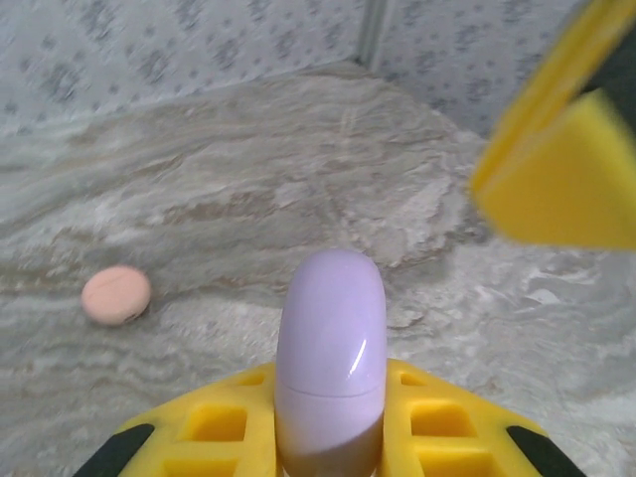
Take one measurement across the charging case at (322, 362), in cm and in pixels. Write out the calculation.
True size ~ 1.9 cm
Edges: (275, 361), (385, 365)
Size in pixels = sqrt((385 - 275)**2 + (365 - 361)**2) = 110 px
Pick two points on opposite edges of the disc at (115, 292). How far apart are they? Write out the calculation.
True size ~ 4.7 cm
Edges: (105, 269), (128, 321)
Size in pixels = sqrt((128 - 105)**2 + (321 - 269)**2) = 57 px
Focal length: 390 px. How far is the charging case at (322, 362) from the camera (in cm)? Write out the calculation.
Depth = focal length * true size / size in pixels = 390 * 1.9 / 110 = 6.7 cm
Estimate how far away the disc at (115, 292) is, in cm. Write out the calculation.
Depth = focal length * true size / size in pixels = 390 * 4.7 / 57 = 32.2 cm
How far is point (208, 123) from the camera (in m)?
0.512
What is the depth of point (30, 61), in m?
0.424
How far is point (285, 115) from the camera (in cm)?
56.0
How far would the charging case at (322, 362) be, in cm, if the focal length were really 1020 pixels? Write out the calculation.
Depth = focal length * true size / size in pixels = 1020 * 1.9 / 110 = 17.6 cm
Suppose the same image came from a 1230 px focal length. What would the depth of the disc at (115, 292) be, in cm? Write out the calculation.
Depth = focal length * true size / size in pixels = 1230 * 4.7 / 57 = 101.4 cm
